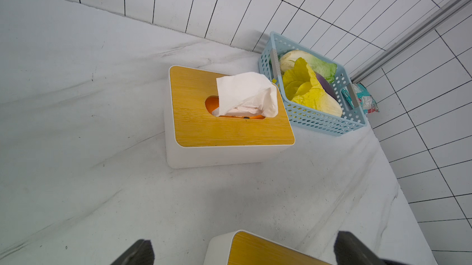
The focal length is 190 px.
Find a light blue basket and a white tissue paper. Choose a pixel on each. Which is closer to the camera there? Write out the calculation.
Light blue basket: pixel (306, 117), depth ≈ 45.9 cm
White tissue paper: pixel (247, 92), depth ≈ 25.7 cm
Depths: 25.7 < 45.9
Closer to the camera: white tissue paper
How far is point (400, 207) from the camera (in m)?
0.579
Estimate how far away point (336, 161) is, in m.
0.527
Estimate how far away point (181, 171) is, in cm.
32.2
